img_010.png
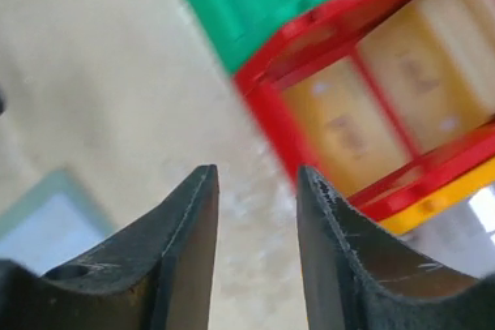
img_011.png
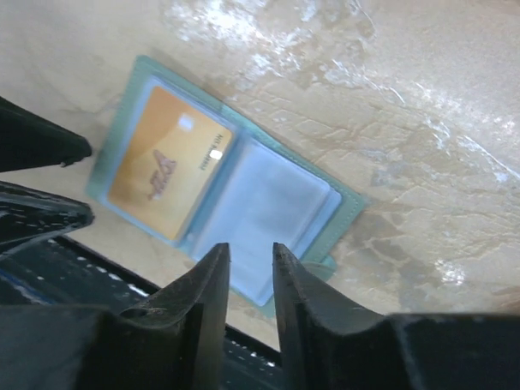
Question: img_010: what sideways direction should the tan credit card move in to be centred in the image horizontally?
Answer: Left

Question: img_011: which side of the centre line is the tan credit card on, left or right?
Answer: Left

